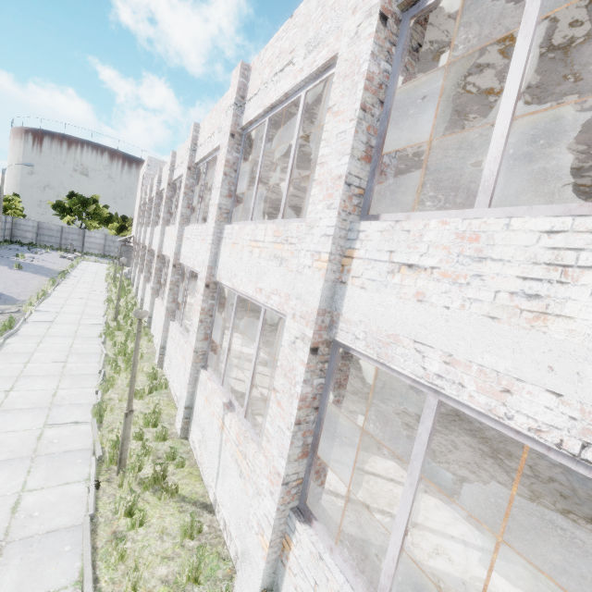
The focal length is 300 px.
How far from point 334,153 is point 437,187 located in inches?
273

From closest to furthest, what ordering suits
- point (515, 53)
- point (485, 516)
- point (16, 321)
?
point (515, 53)
point (485, 516)
point (16, 321)

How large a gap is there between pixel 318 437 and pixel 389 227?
8.26 feet

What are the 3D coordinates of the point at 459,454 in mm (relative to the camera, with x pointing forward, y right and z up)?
(6977, 3848, -3739)

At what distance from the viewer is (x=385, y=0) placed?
9.71 ft

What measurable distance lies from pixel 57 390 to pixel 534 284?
11.0m

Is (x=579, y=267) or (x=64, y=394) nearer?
(x=579, y=267)

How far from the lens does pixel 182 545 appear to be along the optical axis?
483 cm

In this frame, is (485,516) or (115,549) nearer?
(115,549)

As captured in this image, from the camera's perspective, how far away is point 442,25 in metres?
3.49

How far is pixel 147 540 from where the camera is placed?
15.7ft

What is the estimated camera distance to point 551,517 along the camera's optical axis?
5438 mm

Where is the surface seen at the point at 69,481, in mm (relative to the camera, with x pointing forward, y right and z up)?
(5598, -4277, -3507)

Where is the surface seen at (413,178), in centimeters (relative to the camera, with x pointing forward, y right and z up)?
(851, 339, 339)

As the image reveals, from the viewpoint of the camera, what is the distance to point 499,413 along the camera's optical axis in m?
1.89

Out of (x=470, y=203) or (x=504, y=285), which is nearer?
(x=504, y=285)

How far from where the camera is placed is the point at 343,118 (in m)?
3.24

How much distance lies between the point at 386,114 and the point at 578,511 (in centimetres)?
805

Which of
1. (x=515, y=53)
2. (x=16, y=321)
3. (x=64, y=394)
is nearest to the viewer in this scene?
(x=515, y=53)

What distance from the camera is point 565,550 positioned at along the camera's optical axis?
472 centimetres

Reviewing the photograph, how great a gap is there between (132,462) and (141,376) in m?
4.40

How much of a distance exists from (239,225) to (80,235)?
54258 mm

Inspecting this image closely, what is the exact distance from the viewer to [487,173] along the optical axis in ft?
7.29
